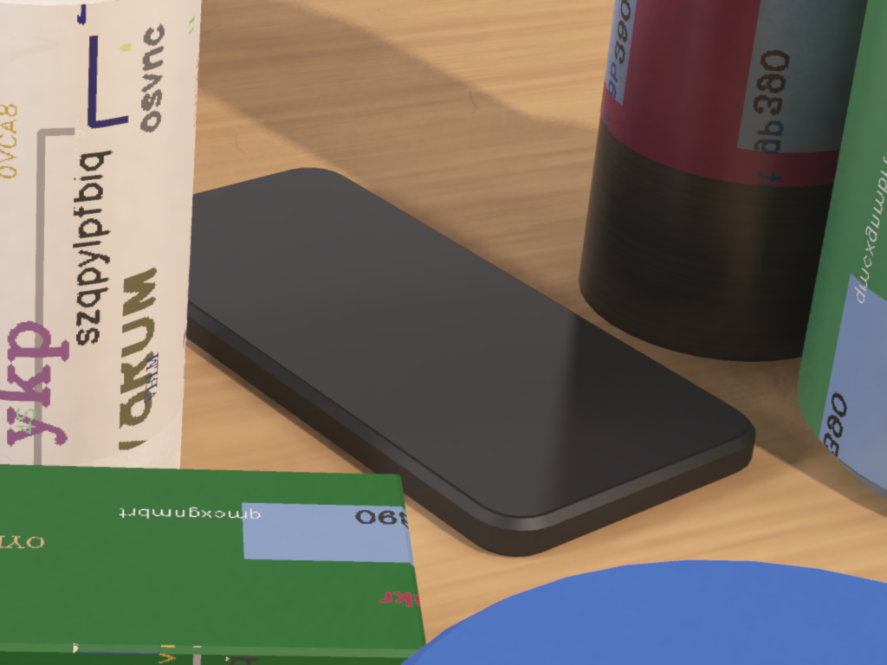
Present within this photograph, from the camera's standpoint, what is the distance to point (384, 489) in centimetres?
35.3

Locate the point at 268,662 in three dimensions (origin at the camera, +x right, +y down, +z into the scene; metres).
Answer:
(-0.023, 0.044, 0.315)

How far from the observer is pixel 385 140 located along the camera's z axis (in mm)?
572

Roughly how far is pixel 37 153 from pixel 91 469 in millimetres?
54

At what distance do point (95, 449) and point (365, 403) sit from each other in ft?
0.199

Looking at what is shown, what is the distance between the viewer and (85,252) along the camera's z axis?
0.383m

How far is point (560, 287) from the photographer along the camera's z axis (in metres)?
0.511

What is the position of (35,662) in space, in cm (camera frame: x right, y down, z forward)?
(-5.4, 4.4, 31.2)

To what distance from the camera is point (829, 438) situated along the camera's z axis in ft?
1.465

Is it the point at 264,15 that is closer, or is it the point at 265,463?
the point at 265,463

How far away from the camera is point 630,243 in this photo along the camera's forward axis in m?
0.487

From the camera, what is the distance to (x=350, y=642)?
318 millimetres

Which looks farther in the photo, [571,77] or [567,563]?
[571,77]

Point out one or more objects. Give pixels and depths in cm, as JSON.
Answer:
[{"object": "phone", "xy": [444, 365], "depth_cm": 45.8}]

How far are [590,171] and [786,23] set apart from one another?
0.120 m

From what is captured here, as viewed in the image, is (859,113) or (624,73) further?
(624,73)

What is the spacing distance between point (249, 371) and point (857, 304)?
0.385 ft

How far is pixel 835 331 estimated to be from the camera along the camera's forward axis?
1.446ft
